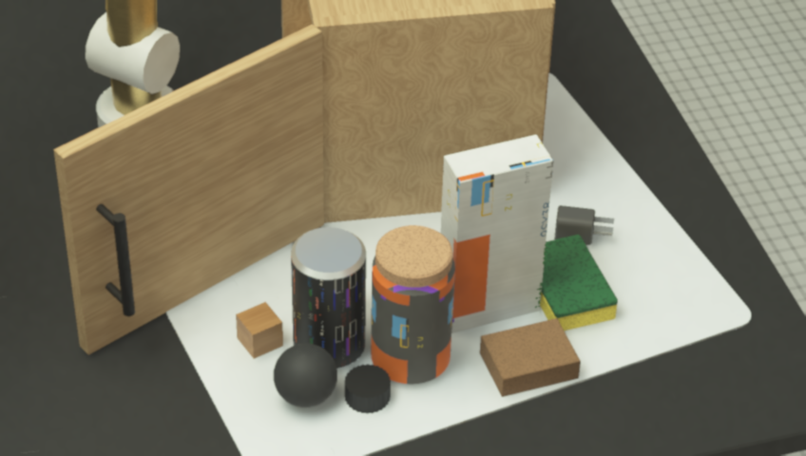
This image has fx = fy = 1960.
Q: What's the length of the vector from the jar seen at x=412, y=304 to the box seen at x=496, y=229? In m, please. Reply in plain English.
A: Looks like 0.11 m.
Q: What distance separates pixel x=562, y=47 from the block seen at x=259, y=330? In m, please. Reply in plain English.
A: Straight line: 0.56 m.
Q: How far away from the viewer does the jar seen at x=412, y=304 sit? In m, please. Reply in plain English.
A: Maybe 1.69 m.
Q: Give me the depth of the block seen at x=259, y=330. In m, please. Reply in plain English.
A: Maybe 1.76 m.
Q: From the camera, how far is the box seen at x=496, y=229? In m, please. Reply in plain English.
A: 1.74 m from the camera.
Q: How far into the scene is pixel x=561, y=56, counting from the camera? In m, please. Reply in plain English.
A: Close to 2.12 m.
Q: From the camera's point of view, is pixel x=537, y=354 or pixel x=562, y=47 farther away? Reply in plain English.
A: Pixel x=562, y=47, by depth.
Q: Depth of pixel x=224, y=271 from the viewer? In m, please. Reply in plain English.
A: Roughly 1.84 m from the viewpoint.
